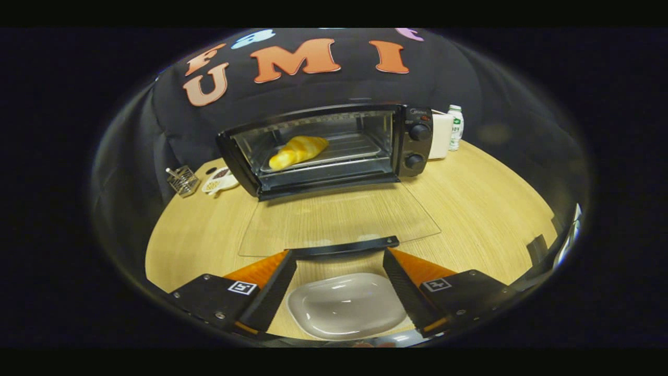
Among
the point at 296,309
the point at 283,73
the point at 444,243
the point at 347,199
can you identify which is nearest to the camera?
the point at 296,309

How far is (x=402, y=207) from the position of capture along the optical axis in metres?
0.321

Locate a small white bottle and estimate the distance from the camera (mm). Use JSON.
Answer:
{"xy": [456, 127], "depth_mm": 416}

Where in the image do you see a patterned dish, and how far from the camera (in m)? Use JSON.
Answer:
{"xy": [221, 180], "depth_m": 0.467}

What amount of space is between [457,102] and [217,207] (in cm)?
126.0

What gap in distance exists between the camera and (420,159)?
0.304m

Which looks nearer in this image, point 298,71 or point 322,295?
point 322,295

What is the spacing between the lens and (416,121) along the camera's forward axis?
25.1cm

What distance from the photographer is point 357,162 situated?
35.9 cm

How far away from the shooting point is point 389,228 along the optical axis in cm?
28.8

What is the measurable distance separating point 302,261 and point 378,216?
163mm

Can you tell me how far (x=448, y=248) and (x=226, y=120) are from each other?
1.085 metres

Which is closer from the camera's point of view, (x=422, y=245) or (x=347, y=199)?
(x=422, y=245)

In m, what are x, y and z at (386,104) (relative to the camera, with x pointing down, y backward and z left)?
(-0.172, -0.238, -0.081)

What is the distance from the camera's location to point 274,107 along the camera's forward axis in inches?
27.61

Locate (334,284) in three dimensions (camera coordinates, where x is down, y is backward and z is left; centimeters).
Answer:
(14.2, -20.6, 0.4)

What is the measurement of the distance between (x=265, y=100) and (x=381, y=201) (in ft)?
2.538

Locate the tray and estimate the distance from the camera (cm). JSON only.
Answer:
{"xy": [355, 149], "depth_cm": 38.6}

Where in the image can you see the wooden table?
[496,208]

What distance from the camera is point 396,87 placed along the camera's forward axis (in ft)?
2.133

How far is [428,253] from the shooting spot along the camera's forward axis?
0.772 ft
